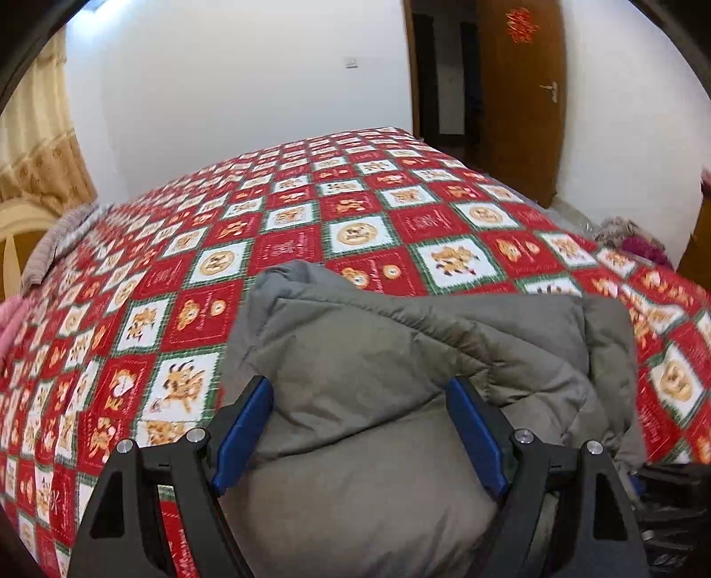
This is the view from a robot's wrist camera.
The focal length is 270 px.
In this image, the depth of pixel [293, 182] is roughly 53.9 centimeters.
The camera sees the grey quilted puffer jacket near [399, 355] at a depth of 10.5 centimeters.
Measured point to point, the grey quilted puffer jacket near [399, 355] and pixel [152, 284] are 38.7 centimeters apart.
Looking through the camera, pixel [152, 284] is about 31.9 centimeters away.
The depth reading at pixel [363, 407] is 9.8 centimeters.
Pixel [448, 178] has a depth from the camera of 47.1 centimeters.
